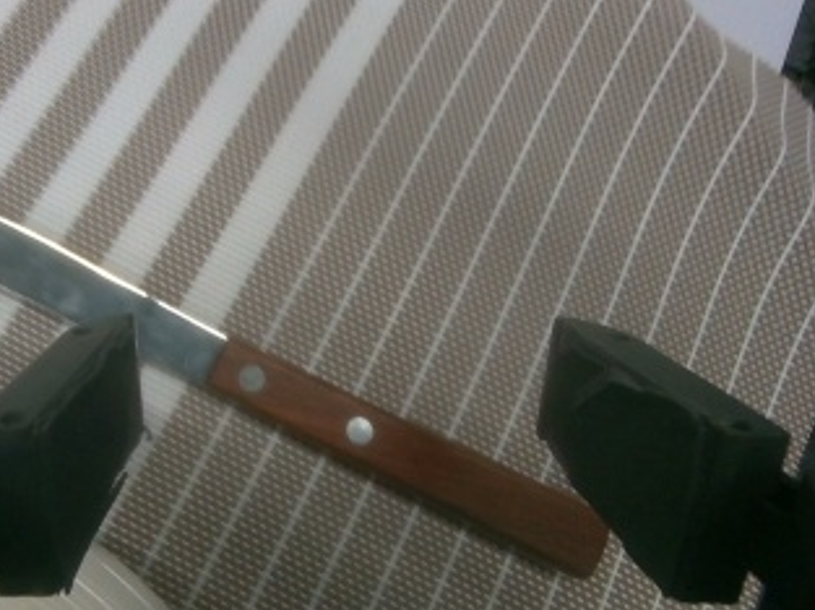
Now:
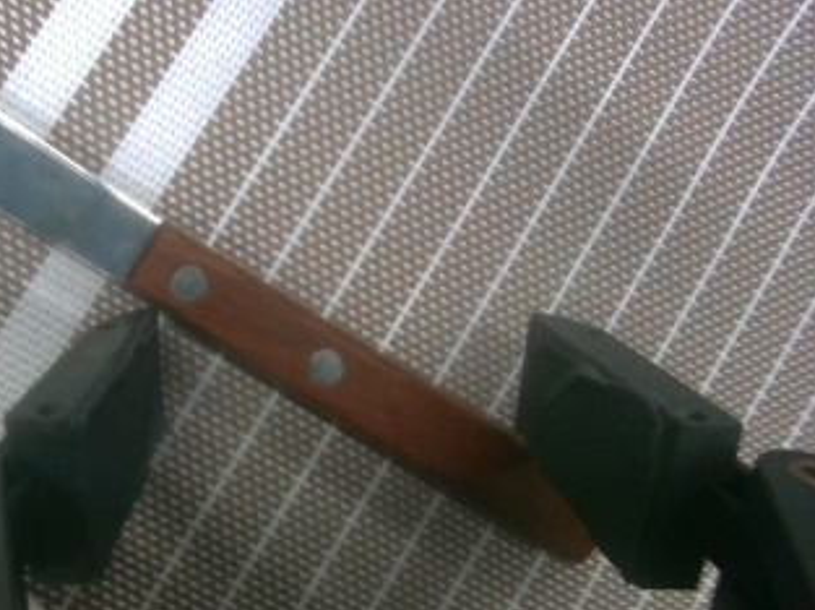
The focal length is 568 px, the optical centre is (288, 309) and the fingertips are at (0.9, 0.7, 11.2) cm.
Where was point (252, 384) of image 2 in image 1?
[302, 456]
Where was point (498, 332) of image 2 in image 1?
[489, 400]
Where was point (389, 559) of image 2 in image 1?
[426, 596]
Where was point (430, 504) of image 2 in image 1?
[454, 546]
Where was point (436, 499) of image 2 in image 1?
[458, 541]
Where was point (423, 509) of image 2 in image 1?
[448, 550]
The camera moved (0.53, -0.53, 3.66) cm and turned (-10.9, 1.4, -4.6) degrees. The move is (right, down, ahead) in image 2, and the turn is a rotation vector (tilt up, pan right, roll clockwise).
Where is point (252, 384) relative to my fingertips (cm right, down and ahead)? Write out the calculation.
In image 1: (302, 456)
Lens distortion: small
Without the rotation = (302, 456) rotated by (10.9, -1.4, 4.6) degrees = (281, 345)
Parallax in y = 345 - 384 = -39 px
Pixels from centre = 345 - 309 = 36 px
Depth = (focal length × move down - pixels from centre × move ahead) / parallax = (568 × (-0.53) - 36 × 3.66) / (-39) = (-301.04 - 131.76) / (-39) = -432.8 / (-39) = 11.1 cm
Right of the camera = (x - centre x) × depth / focal length = (252 - 288) × 11.1 / 568 = -0.7 cm
Down from the camera = (y - centre y) × depth / focal length = (384 - 309) × 11.1 / 568 = 1.5 cm
Offset = (right, down, depth) - fingertips = (-0.7, 1.5, 11.1) - (0.9, 0.7, 11.2) = (-1.6, 0.8, -0.1) cm
Would closing now pinch that exact spot? yes
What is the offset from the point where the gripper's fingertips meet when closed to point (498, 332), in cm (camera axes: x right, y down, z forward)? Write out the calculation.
In image 1: (489, 400)
Lens distortion: small
Without the rotation = (489, 400) rotated by (10.9, -1.4, 4.6) degrees = (467, 306)
Parallax in x = 467 - 498 = -31 px
Pixels from centre = 467 - 288 = 179 px
Depth = (focal length × move right - pixels from centre × move ahead) / parallax = (568 × 0.53 - 179 × 3.66) / (-31) = (301.04 - 655.14) / (-31) = -354.1 / (-31) = 11.4 cm
Right of the camera = (x - centre x) × depth / focal length = (498 - 288) × 11.4 / 568 = 4.2 cm
Down from the camera = (y - centre y) × depth / focal length = (332 - 309) × 11.4 / 568 = 0.5 cm
Offset = (right, down, depth) - fingertips = (4.2, 0.5, 11.4) - (0.9, 0.7, 11.2) = (3.3, -0.2, 0.2) cm
Would closing now pinch that exact spot? maybe
